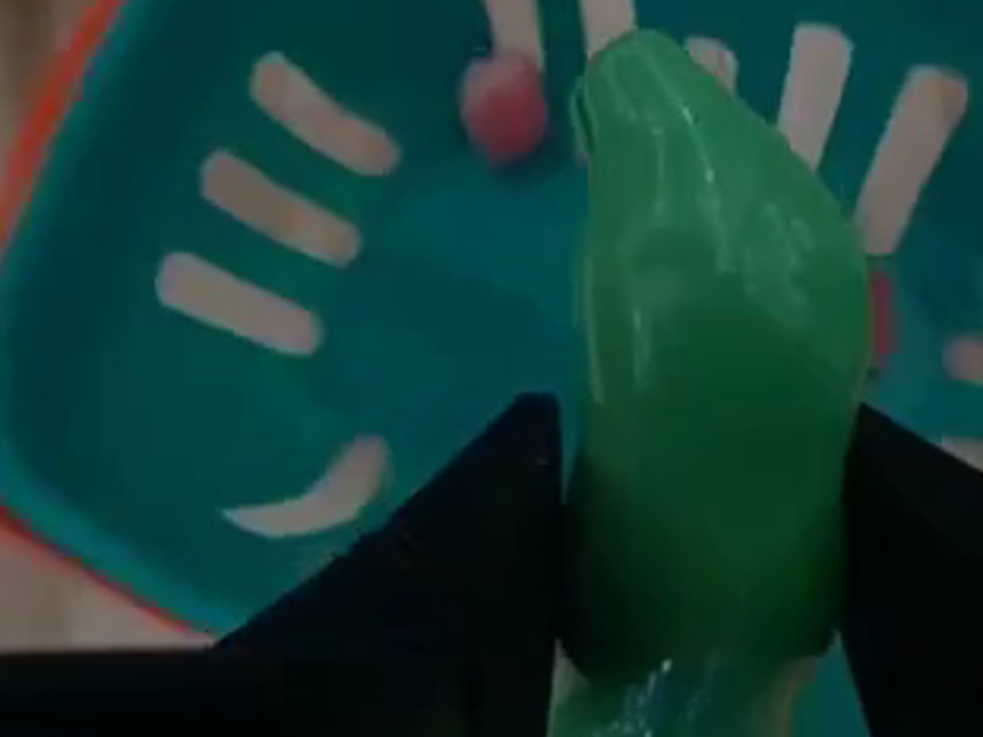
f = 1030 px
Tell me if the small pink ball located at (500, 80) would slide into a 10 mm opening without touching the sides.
No

